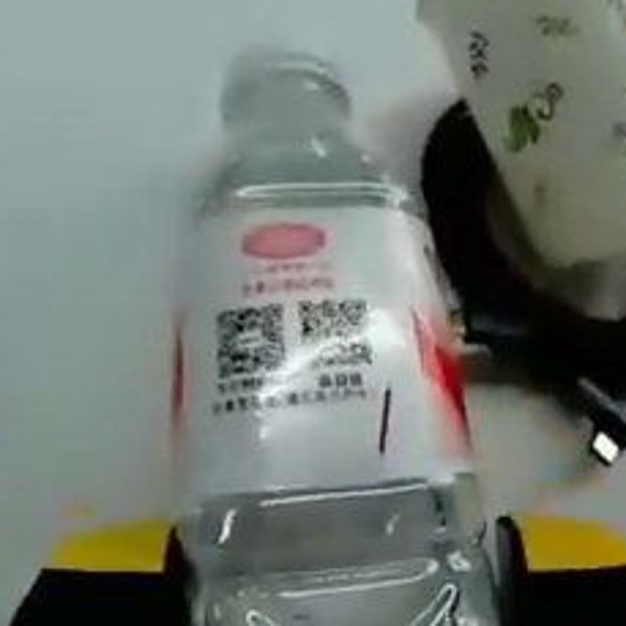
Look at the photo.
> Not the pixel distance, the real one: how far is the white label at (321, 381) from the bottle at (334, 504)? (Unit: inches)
The distance separating the white label at (321, 381) and the bottle at (334, 504) is roughly 0.8 inches.
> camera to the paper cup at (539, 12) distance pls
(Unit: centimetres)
From the lens, the paper cup at (539, 12) is about 12.0 centimetres away.
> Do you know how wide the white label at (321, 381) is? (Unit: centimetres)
The white label at (321, 381) is roughly 4.8 centimetres across.
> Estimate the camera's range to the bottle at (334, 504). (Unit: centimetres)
From the viewpoint of this photo, the bottle at (334, 504) is 8.3 centimetres away.
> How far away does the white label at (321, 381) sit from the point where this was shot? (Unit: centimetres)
The white label at (321, 381) sits 9.1 centimetres from the camera.
